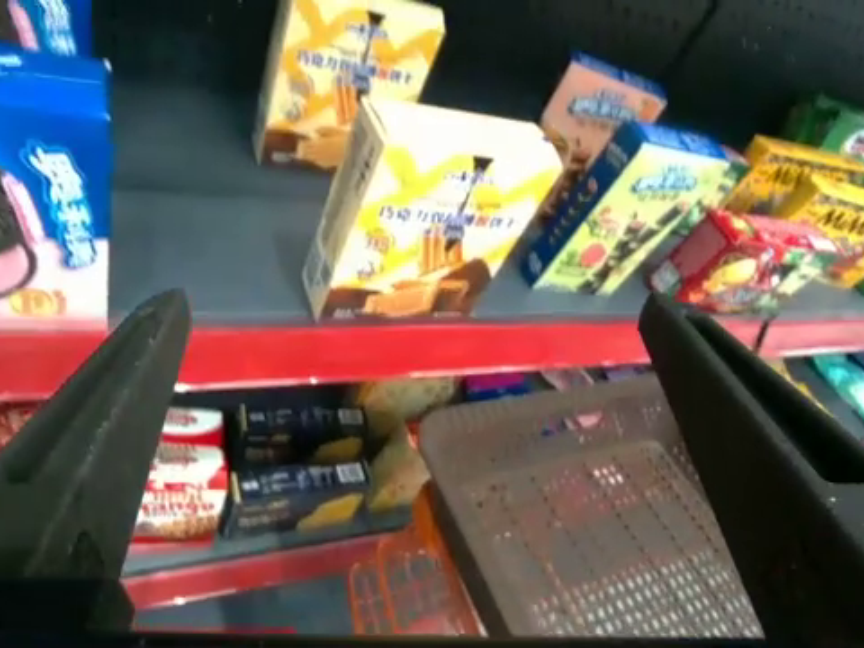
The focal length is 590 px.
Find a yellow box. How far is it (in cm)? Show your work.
Location: (353, 47)
Edge pixels: (265, 73), (419, 91)
Apparent span = √((419 − 265)² + (91 − 73)²) = 155 px
True span ≈ 12.1 cm
Depth = focal length × true span / apparent span = 590 × 12.1 / 155 = 46.1 cm
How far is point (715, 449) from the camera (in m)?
0.100
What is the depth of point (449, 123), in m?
0.317
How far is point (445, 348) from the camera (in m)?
0.428
